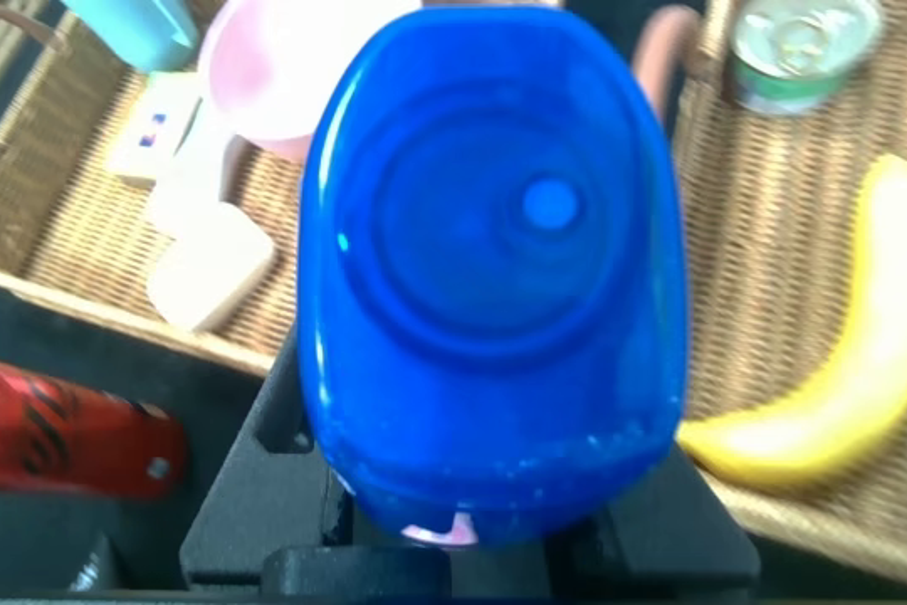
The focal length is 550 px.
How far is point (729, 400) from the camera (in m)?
0.27
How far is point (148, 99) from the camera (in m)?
0.45
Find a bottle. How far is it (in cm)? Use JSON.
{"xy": [146, 27], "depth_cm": 43.0}
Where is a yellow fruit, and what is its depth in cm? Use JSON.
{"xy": [776, 446], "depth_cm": 23.2}
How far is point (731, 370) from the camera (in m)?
0.28
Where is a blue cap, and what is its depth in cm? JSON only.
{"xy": [492, 326], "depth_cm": 6.1}
